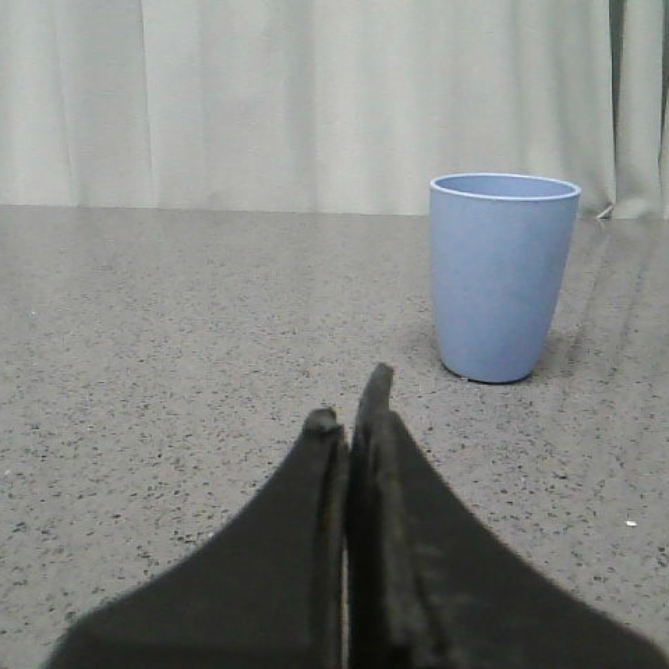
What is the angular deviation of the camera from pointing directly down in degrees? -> 68
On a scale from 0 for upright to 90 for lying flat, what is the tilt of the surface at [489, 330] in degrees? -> 10
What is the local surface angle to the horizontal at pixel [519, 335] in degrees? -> 81
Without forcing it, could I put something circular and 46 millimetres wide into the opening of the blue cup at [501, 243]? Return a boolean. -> true
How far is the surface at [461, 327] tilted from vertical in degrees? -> 9
